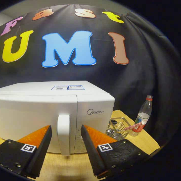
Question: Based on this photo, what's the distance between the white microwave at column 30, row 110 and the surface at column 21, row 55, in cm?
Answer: About 52.5 cm, straight-line.

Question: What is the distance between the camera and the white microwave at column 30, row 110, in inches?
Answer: It's roughly 4.1 in from the lens.

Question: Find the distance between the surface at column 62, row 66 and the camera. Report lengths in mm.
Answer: Its depth is about 433 mm.

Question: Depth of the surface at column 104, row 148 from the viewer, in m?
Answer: Around 0.066 m.

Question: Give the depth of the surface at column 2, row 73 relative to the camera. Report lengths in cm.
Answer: Roughly 32.4 cm.

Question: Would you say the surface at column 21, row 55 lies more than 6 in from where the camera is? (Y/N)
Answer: Y.

